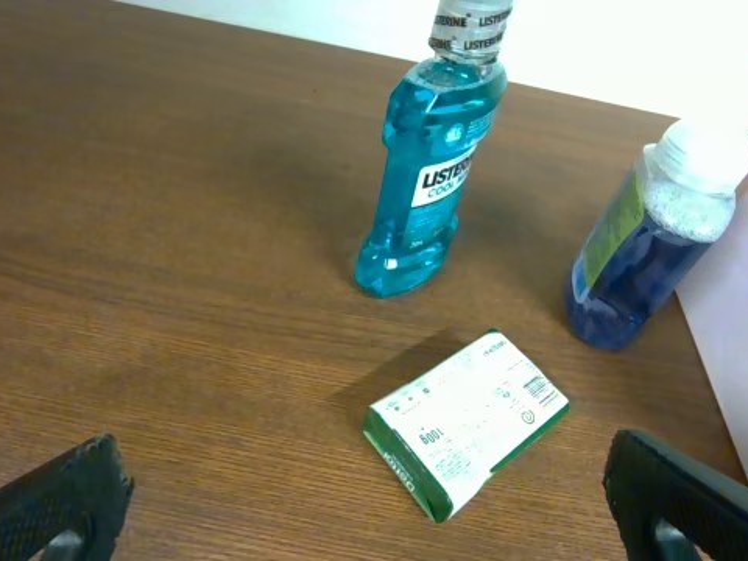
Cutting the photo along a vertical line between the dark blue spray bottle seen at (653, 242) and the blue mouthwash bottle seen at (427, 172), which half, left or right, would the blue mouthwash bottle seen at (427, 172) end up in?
left

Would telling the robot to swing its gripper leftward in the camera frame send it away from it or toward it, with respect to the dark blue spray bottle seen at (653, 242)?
away from it

